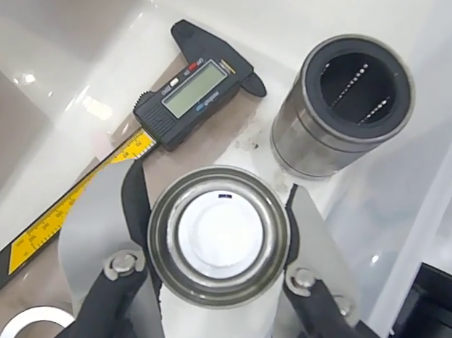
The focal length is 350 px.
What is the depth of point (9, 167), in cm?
20.2
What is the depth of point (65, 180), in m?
0.21
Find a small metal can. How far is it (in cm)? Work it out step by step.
Pixel: (219, 226)
Edge pixels: (147, 237), (289, 237)
Size in the image = 289 - 147 = 142 px
Real size: about 4.4 cm
Distance = focal length * real size / size in the image = 350 * 4.4 / 142 = 10.8 cm
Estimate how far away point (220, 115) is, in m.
0.22
